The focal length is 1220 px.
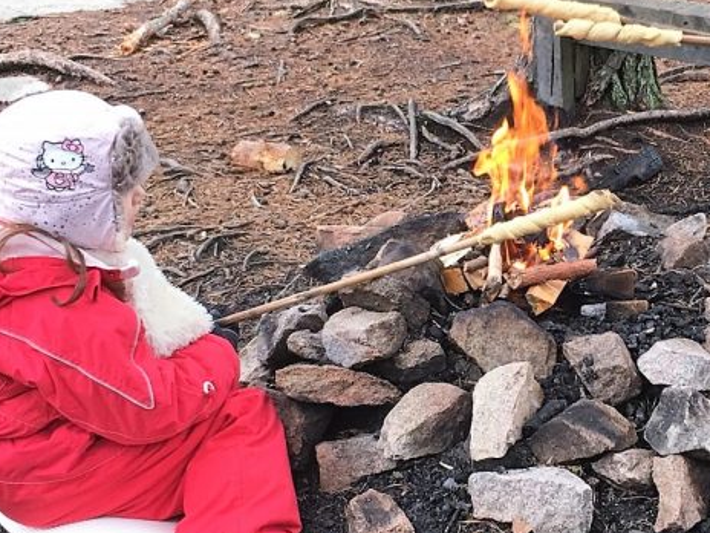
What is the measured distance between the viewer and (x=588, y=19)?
14.0 ft

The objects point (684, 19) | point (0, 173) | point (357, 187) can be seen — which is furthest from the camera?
point (357, 187)

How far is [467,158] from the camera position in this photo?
5449mm

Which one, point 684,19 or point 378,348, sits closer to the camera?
point 378,348

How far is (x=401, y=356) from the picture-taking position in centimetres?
331

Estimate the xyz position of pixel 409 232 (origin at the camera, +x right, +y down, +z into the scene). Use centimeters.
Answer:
(17, -11, 387)

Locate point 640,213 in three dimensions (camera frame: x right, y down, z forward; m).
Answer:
(0.92, -0.17, 3.87)

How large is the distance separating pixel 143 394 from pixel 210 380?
0.25 m

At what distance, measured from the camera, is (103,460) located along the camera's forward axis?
300cm

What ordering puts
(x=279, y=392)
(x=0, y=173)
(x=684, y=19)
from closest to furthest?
1. (x=0, y=173)
2. (x=279, y=392)
3. (x=684, y=19)

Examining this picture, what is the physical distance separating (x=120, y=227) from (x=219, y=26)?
518 centimetres

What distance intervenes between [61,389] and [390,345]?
0.85 m

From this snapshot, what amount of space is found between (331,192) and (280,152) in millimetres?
501

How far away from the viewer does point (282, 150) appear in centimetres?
575

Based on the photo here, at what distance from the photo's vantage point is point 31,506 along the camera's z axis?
299 centimetres

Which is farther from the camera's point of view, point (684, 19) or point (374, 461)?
point (684, 19)

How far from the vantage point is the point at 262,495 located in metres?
2.98

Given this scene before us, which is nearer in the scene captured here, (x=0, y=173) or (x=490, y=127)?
(x=0, y=173)

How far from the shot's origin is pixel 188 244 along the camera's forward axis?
4972mm

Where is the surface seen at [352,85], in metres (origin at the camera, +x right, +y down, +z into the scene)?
(0.00, -0.97, 6.64)

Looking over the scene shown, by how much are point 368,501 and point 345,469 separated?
6.4 inches

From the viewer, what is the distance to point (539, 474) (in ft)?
9.37

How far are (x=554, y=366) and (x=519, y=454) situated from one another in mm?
303
